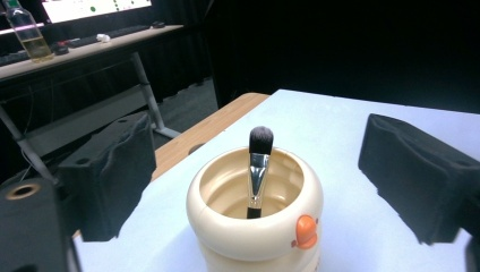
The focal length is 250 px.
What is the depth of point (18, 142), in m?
1.231
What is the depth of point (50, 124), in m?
1.361
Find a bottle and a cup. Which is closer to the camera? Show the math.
Bottle: at (25, 34), depth ≈ 92.3 cm
Cup: at (255, 232), depth ≈ 14.9 cm
Compare the depths: 14.9 < 92.3
Answer: cup
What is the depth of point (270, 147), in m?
0.209
